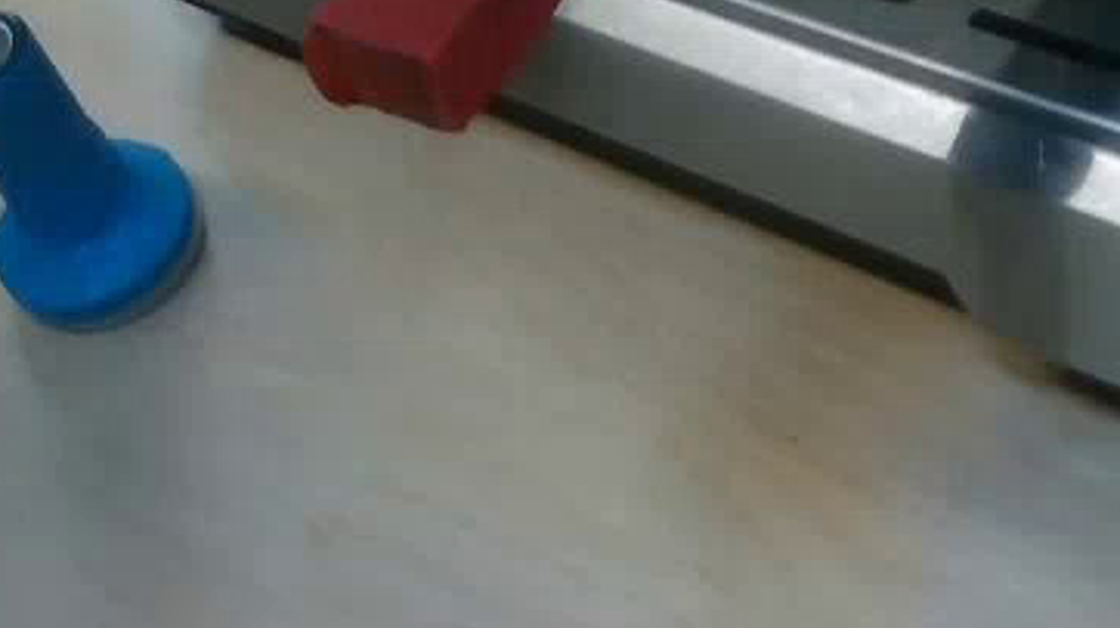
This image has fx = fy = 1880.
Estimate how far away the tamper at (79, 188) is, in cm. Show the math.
Actual size: about 7.4 cm
Edges: (15, 16), (129, 320)
Size in the image = sqrt((129 - 15)^2 + (320 - 16)^2) = 325 px
Depth = focal length * actual size / size in the image = 1880 * 7.4 / 325 = 42.8 cm
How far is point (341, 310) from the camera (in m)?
0.43
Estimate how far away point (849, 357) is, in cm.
38.7
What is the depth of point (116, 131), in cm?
48.3
